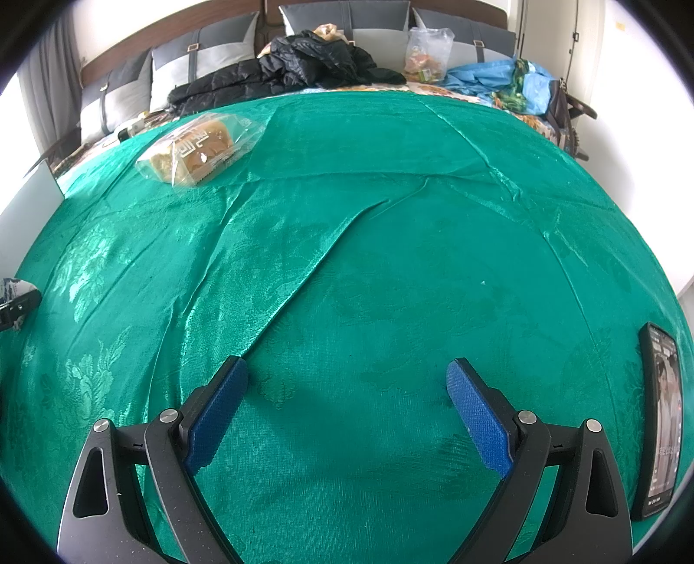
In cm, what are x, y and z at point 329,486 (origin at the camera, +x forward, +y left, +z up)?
(8.5, 0.6, -8.0)

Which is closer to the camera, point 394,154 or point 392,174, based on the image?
point 392,174

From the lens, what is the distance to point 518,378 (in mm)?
106

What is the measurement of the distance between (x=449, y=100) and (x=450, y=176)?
14.05 inches

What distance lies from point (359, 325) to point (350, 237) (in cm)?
6.0

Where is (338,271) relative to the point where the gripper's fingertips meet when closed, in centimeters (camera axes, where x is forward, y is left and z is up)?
(1.8, 0.4, 4.5)

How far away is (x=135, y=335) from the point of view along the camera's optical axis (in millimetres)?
122

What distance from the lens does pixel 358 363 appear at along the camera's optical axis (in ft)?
0.38

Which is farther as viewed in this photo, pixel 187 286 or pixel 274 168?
pixel 274 168

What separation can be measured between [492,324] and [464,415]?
58 mm

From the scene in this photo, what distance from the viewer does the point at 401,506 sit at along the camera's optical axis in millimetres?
78

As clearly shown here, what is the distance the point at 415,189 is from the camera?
0.636 ft

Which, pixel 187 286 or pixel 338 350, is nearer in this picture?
pixel 338 350

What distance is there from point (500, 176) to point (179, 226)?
0.957 feet

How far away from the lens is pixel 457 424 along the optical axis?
9.8 cm

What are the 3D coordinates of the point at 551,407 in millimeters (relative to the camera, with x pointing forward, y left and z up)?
(95, -105, -61)

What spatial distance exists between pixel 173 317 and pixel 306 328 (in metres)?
0.08

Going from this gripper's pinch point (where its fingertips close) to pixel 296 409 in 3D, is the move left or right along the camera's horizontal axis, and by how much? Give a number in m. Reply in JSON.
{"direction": "left", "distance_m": 0.021}

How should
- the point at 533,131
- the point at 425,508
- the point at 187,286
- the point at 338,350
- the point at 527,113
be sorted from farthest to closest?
the point at 527,113 → the point at 533,131 → the point at 187,286 → the point at 338,350 → the point at 425,508

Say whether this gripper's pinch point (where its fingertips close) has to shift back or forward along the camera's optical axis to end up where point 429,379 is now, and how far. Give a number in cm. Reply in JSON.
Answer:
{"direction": "back", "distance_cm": 1.9}

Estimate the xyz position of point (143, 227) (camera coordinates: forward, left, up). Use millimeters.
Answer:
(182, 176, 52)

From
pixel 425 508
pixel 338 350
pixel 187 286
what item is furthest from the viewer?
pixel 187 286

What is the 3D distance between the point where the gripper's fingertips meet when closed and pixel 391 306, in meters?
0.04

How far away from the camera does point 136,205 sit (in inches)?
8.07

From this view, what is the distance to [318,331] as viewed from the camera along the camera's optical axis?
4.97 inches

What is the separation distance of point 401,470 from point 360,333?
0.07 metres

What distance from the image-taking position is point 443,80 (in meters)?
0.82
